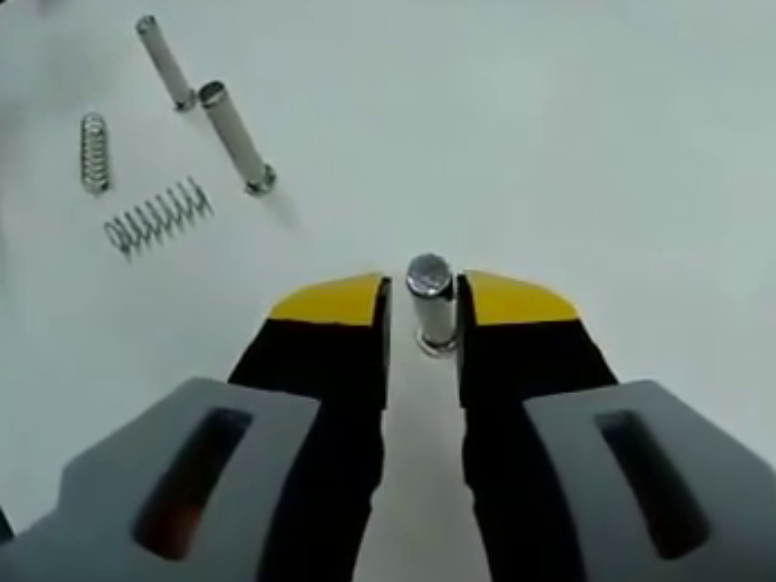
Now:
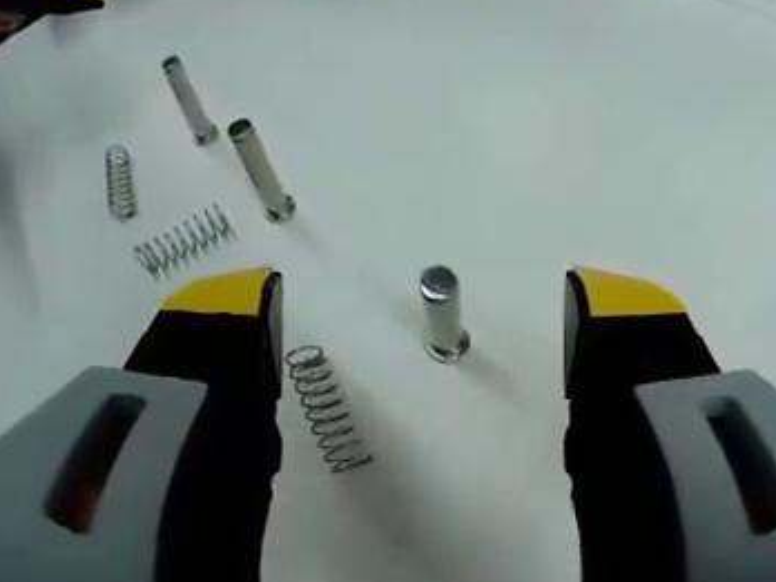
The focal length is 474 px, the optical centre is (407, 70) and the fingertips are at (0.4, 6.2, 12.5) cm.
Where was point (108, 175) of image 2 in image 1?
[82, 145]
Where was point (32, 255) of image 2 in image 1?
[4, 232]
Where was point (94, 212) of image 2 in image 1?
[68, 186]
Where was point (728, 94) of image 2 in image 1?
[741, 64]
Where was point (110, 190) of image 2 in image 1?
[84, 162]
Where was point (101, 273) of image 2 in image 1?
[72, 249]
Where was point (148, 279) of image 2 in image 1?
[119, 258]
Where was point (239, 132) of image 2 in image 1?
[211, 96]
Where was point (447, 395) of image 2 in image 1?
[439, 394]
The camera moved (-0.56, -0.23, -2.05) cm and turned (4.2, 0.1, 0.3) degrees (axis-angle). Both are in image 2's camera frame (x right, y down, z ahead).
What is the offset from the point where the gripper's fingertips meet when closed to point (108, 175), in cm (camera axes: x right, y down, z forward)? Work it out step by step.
Match in image 1: (82, 145)
Lens distortion: too large to triangulate
Estimated depth ≈ 24.3 cm
Right of the camera ≈ -18.4 cm
Down from the camera ≈ 6.4 cm
From the fingertips = (right, down, depth) - fingertips = (-18.4, 6.4, 24.3) - (0.4, 6.2, 12.5) = (-18.8, 0.2, 11.8) cm
Between the fingers? no
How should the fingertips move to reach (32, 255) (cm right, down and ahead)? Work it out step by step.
Match in image 1: (4, 232)
Lens distortion: too large to triangulate
Estimated depth ≈ 20.1 cm
Right of the camera ≈ -22.6 cm
Down from the camera ≈ 11.1 cm
From the fingertips = (right, down, depth) - fingertips = (-22.6, 11.1, 20.1) - (0.4, 6.2, 12.5) = (-23.0, 4.9, 7.6) cm
Between the fingers? no
